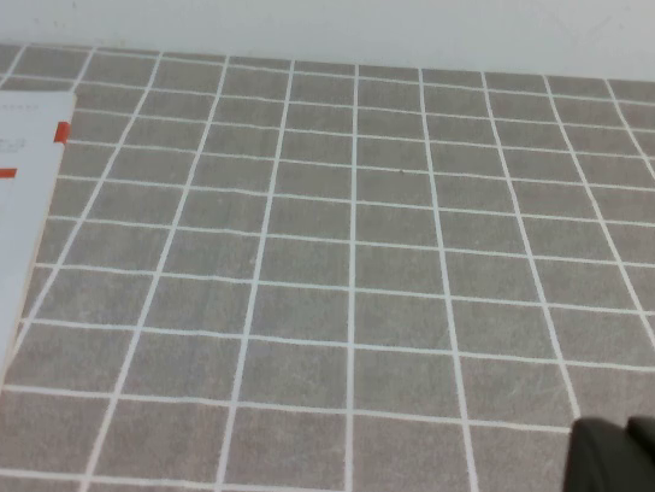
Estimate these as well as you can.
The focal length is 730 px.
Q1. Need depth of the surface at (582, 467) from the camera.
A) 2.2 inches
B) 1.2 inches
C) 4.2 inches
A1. C

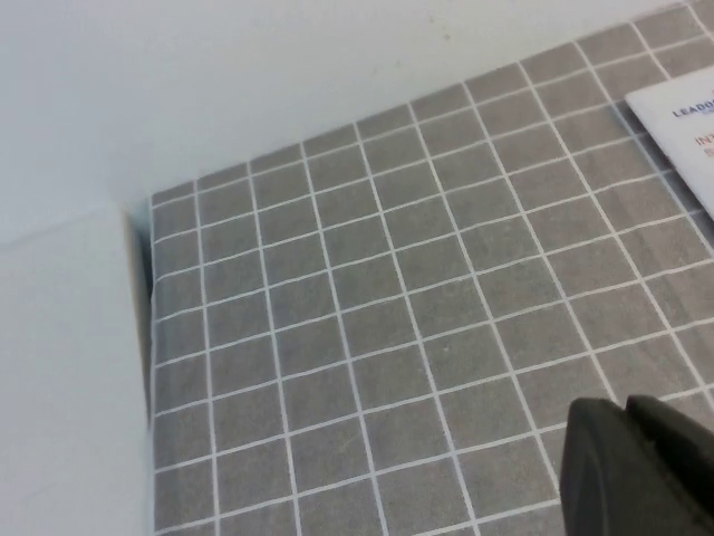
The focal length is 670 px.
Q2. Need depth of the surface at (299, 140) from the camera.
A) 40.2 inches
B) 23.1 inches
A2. B

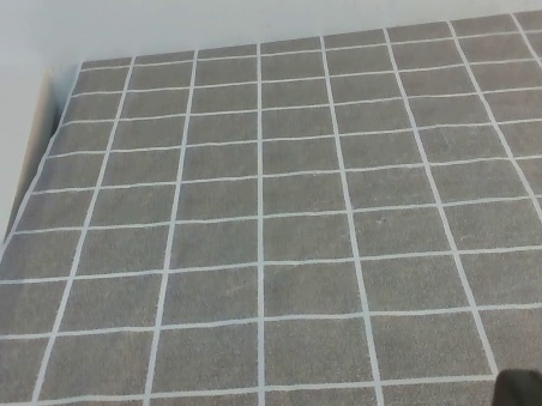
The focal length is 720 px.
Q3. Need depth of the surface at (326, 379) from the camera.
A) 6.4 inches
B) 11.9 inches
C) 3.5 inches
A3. B

